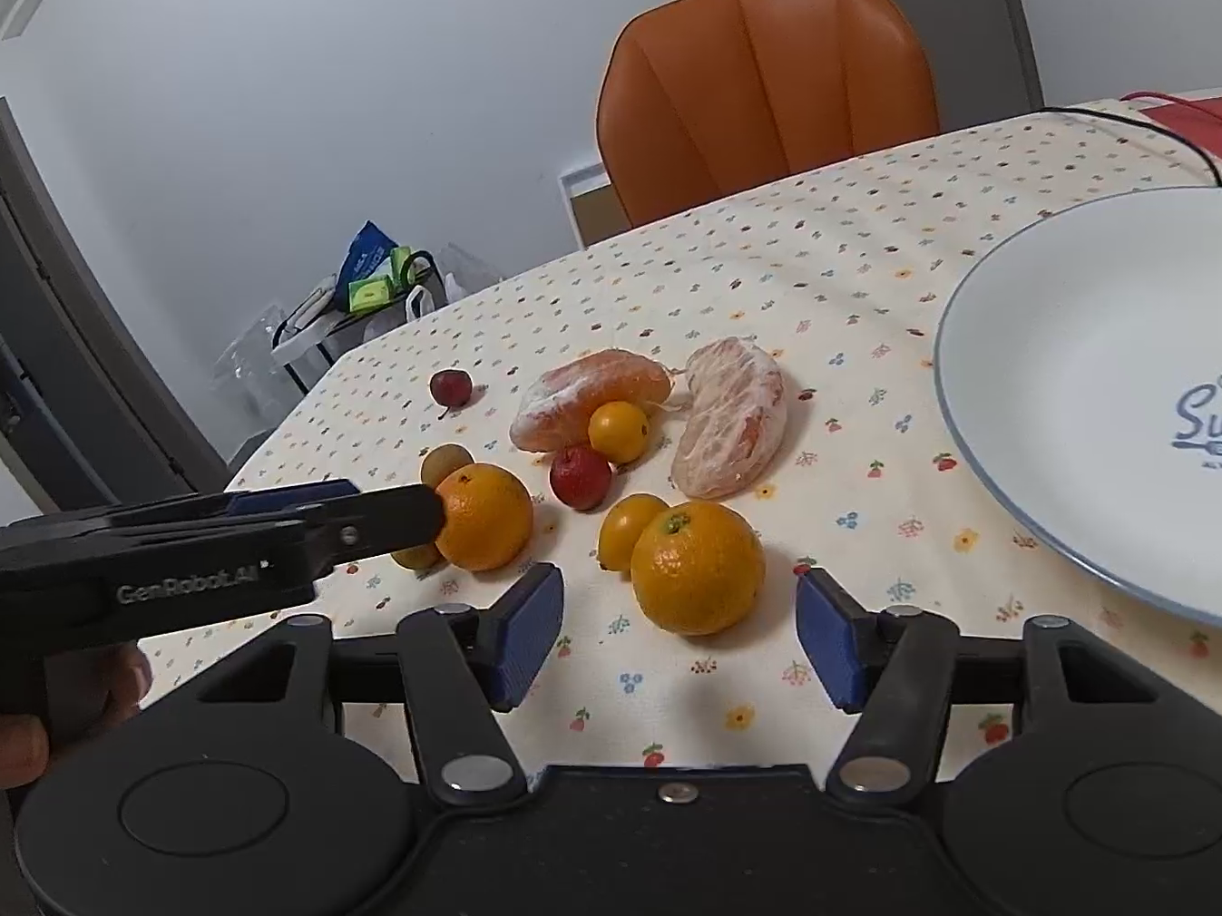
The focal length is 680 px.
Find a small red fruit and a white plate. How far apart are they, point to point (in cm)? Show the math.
Small red fruit: pixel (580, 475), depth ≈ 26.1 cm
White plate: pixel (1159, 373), depth ≈ 19.1 cm
Difference in the image plane ≈ 20.8 cm
Depth difference = 26.1 − 19.1 = 7.0 cm
Straight-line distance = √(difference in the image plane² + depth difference²) = √(20.8² + 7.0²) = 21.9 cm
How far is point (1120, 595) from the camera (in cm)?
14.6
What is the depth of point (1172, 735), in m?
0.052
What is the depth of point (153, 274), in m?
2.084
